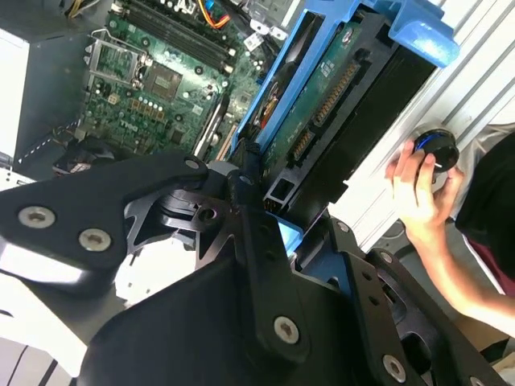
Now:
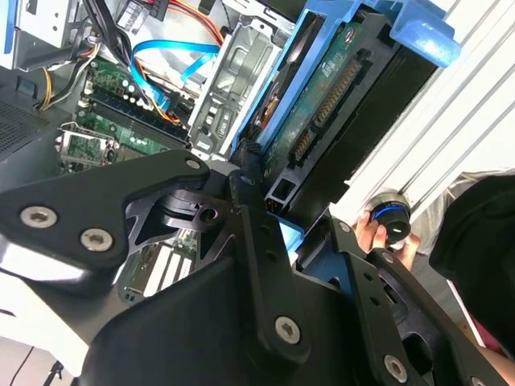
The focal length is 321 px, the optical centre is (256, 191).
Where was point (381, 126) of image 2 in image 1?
on the gripper
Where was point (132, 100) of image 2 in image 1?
[169, 4]
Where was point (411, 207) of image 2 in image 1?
[455, 140]
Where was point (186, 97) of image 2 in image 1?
out of view
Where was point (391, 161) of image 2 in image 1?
[437, 85]
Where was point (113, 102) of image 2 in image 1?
[149, 6]
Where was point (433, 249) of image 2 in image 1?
[461, 209]
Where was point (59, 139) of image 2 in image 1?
[89, 49]
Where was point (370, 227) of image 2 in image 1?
[416, 155]
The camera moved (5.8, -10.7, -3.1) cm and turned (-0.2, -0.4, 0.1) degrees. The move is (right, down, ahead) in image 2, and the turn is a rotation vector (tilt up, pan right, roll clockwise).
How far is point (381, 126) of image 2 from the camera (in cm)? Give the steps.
In image 1: it moves with the camera, so can't triangulate
Depth by eye ≈ 10.6 cm
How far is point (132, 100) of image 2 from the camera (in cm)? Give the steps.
In image 1: (169, 4)
Lens distortion: small
With the camera's turn undone = (169, 4) rotated by (0.2, 0.4, -0.1) degrees = (171, 3)
Parallax in y = 3 - 100 = -97 px
Pixels from centre = 3 - 191 = -188 px
Depth = (focal length × move down - pixels from centre × move ahead) / parallax = (321 × (-10.7) - (-188) × (-3.1)) / (-97) = (-3434.7 - 582.8) / (-97) = -4017.5 / (-97) = 41.4 cm
